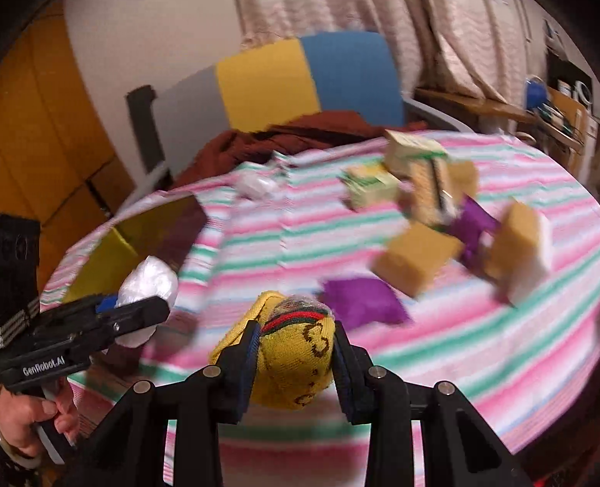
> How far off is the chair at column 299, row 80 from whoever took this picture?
80.1cm
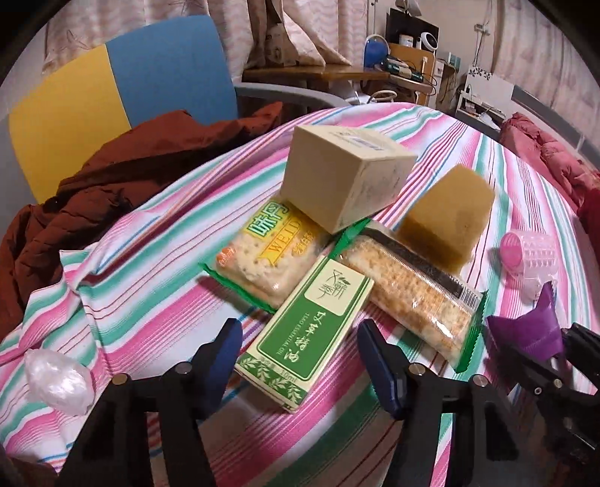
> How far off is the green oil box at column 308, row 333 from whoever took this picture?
9.2cm
